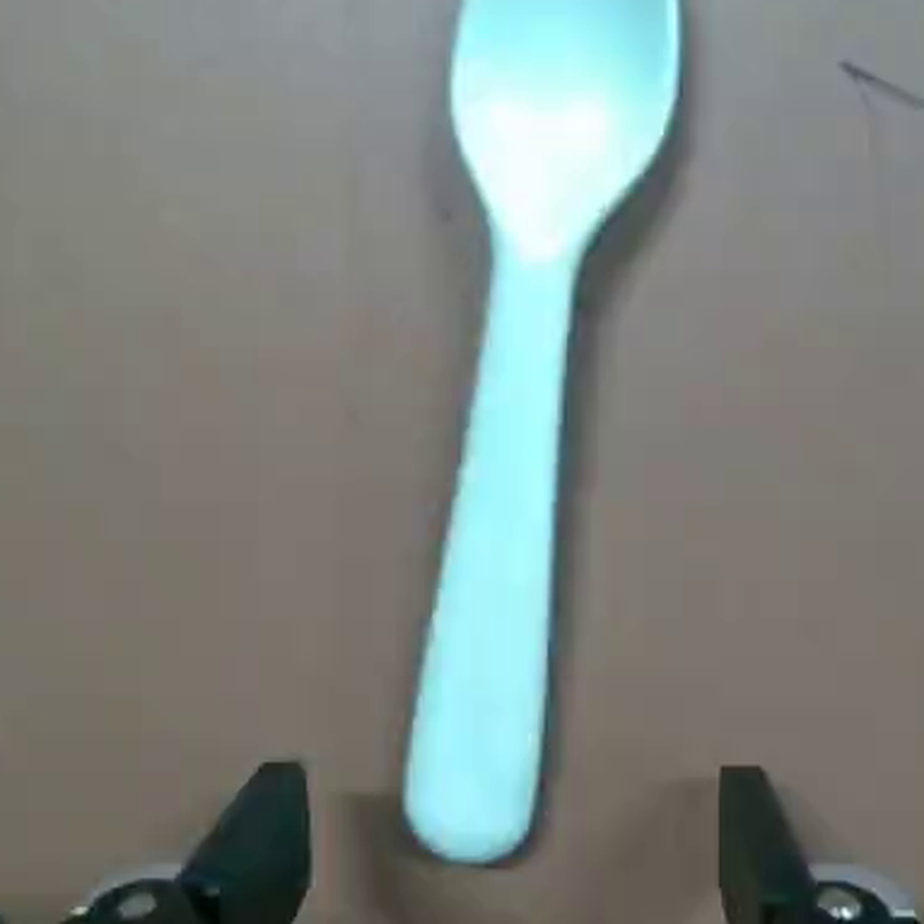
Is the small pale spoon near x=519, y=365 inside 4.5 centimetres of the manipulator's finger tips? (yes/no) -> No
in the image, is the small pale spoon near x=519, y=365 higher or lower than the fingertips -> Higher
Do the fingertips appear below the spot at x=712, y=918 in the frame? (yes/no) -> No
